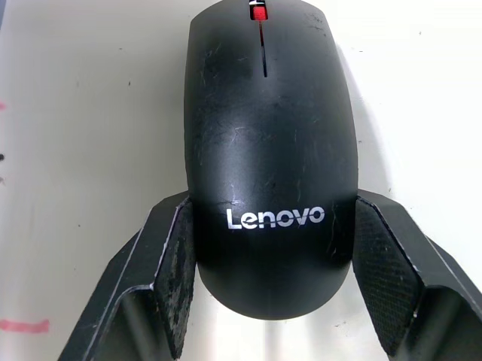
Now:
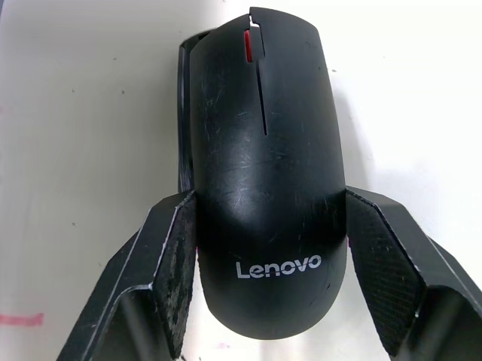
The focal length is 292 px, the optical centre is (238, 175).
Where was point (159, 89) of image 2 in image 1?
[166, 78]
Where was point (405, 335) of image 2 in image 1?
on the gripper
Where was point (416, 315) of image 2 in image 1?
on the gripper
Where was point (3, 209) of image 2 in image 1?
[8, 209]
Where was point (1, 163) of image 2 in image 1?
[6, 162]
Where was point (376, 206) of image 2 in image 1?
on the gripper
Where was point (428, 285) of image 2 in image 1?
on the gripper
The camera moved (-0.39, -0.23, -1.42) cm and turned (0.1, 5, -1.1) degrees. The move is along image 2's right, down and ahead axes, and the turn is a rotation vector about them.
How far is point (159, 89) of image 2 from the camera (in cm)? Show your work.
In image 1: (166, 78)
Lens distortion: small
Corrected for the turn = (166, 78) rotated by (-0.1, -5, 1.1) degrees = (140, 74)
Parallax in x = 140 − 159 = -19 px
Pixels from centre = 140 − 238 = -98 px
Depth = (focal length × move right − pixels from centre × move ahead) ÷ parallax = (292 × (-0.39) − (-98) × (-1.42)) ÷ (-19) = (-113.88 − 139.16) ÷ (-19) = -253.04 ÷ (-19) = 13.3 cm
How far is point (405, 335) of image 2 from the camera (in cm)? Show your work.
In image 1: it moves with the camera, so can't triangulate
Depth by eye ≈ 6.0 cm
